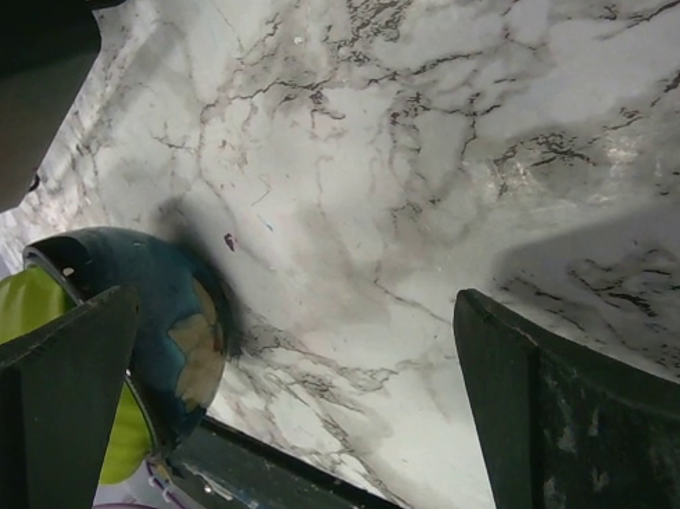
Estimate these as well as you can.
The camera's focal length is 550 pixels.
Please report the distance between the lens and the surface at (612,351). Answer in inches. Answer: 5.5in
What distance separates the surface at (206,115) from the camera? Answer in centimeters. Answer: 21.6cm
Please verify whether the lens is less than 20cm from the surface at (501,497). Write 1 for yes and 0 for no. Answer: 1
